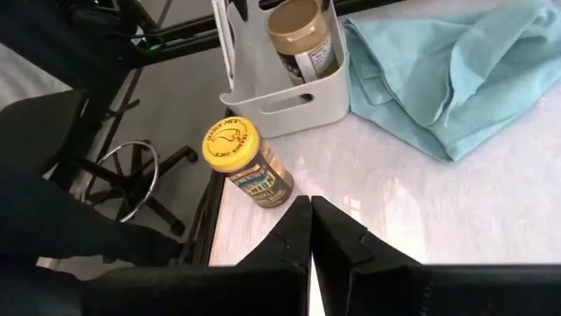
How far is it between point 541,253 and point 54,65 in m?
2.174

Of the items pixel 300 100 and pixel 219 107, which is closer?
pixel 300 100

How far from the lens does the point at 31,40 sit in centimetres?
151.8

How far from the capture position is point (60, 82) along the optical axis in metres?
1.654

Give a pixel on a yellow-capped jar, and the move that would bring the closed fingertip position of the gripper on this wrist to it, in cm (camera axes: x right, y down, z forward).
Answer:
[241,162], offset (-4.6, -1.5, 11.9)

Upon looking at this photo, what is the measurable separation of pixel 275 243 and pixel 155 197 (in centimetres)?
155.5

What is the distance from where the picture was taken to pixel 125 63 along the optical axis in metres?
0.568

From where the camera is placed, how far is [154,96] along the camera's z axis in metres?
1.907

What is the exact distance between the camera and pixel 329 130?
34.1 centimetres

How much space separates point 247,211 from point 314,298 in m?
0.119

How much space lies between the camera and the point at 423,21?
0.326 meters

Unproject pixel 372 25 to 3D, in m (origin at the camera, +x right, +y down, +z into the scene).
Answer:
(0.103, -0.160, 0.338)

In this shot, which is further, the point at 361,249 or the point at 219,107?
the point at 219,107

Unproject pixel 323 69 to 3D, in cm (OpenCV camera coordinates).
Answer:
(4.0, -9.3, 29.5)

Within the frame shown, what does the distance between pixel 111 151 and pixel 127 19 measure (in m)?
1.304

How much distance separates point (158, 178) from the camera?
1.382m

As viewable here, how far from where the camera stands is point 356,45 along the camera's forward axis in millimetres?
352

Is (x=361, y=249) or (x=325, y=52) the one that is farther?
(x=325, y=52)
